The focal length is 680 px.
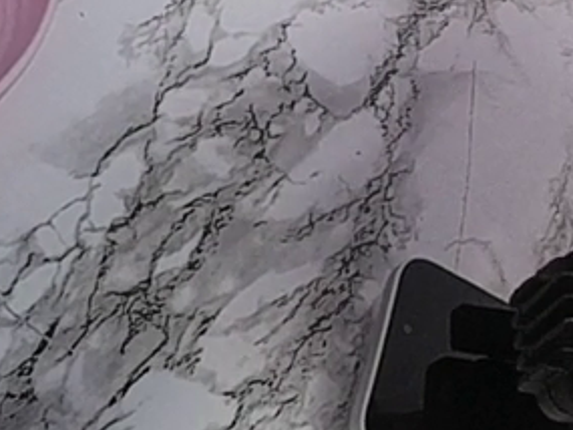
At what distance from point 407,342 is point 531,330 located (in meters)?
0.07

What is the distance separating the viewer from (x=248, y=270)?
8.84 inches

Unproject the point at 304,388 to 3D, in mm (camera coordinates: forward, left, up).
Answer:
(210, -6, -54)

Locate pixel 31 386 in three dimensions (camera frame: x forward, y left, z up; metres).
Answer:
(0.180, 0.072, -0.050)

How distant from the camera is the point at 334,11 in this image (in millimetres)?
313

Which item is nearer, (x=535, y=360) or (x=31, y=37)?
(x=535, y=360)

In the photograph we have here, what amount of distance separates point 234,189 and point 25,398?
103 millimetres

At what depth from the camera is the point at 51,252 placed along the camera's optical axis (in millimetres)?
204

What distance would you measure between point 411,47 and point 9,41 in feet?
0.61

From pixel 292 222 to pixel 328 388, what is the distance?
0.06m

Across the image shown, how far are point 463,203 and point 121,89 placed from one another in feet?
0.47

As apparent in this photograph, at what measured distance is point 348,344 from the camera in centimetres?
22.3

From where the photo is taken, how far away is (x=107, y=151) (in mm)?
230

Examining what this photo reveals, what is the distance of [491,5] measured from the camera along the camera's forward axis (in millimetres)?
367

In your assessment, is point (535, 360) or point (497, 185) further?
point (497, 185)

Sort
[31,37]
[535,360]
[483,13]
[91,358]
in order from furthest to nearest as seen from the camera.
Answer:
1. [483,13]
2. [31,37]
3. [91,358]
4. [535,360]

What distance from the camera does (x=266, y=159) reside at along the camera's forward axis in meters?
0.25

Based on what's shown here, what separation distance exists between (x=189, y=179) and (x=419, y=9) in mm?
173

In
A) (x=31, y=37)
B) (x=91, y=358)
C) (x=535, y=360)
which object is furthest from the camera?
(x=31, y=37)

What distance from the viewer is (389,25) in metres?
0.32

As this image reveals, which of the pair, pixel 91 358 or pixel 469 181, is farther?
pixel 469 181

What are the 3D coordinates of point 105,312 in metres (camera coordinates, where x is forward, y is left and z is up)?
(0.200, 0.055, -0.030)

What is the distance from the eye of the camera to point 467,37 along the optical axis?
1.112 ft
